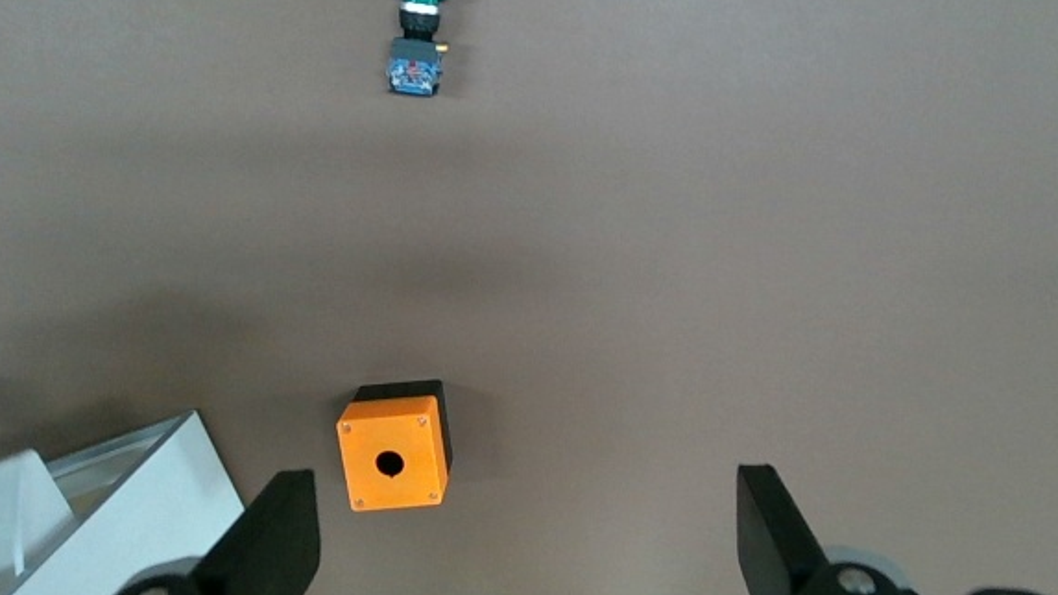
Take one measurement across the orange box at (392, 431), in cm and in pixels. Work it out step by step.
Physical span ≈ 9.6 cm
Edges: (388, 386), (401, 507)
Span in the image = sqrt((401 - 388)^2 + (507 - 386)^2) = 122 px
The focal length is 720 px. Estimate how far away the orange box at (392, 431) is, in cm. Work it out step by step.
Depth = focal length * physical span / span in the image = 720 * 9.6 / 122 = 56.7 cm
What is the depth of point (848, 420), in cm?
62.0
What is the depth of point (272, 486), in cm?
14.4
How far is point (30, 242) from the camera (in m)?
0.575
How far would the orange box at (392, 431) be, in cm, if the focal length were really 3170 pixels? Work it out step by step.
Depth = focal length * physical span / span in the image = 3170 * 9.6 / 122 = 249.4 cm
